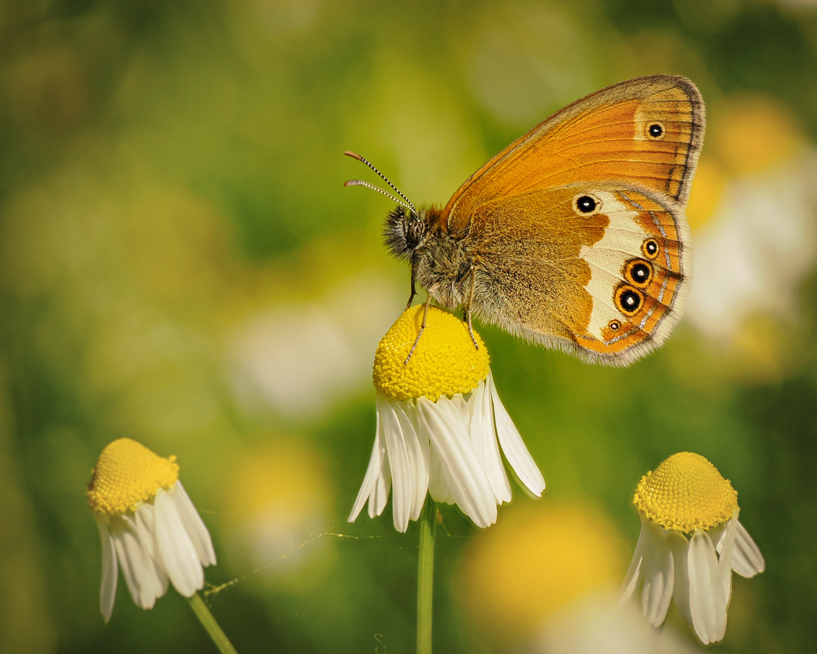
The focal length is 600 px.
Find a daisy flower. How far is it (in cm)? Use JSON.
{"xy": [440, 426], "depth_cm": 4.2}
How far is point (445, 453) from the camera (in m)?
0.04
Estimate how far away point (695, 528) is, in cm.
3.7
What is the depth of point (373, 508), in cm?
4.3
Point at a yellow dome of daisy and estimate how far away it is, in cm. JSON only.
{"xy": [429, 357], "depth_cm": 4.2}
